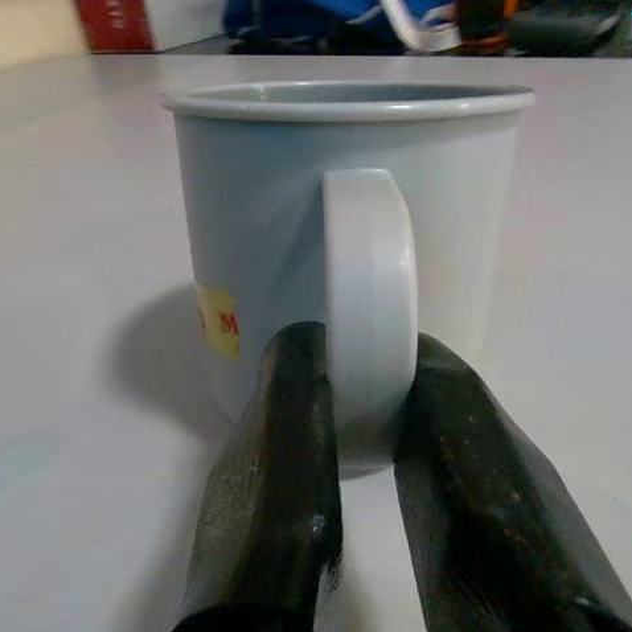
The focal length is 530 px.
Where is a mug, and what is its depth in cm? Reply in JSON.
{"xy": [344, 201], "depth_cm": 8.5}
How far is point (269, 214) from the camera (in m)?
0.108
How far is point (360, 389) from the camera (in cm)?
7.4
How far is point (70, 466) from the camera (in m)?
0.138
